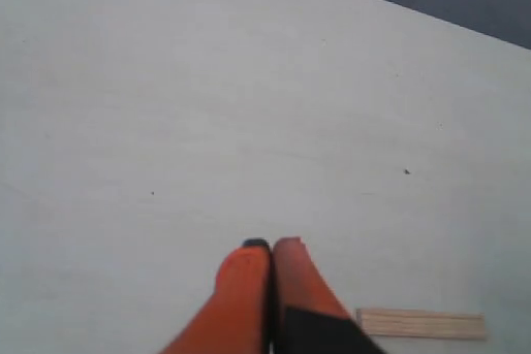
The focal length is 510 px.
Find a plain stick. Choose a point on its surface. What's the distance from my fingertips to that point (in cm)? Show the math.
Where the fingertips would meet: pixel (275, 275), depth ≈ 12.0 cm
Plain stick: pixel (422, 325), depth ≈ 39.3 cm
Forward = object depth − fingertip depth = 39.3 − 12.0 = 27.3 cm
Right of the fingertips ≈ 11.6 cm
Down from the fingertips ≈ 11.0 cm
Straight-line distance = √(forward² + right² + down²) = √(27.3² + 11.6² + 11.0²) = 31.6 cm
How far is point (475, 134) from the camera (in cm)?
50.7
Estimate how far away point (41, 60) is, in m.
0.372
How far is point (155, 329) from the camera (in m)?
0.323
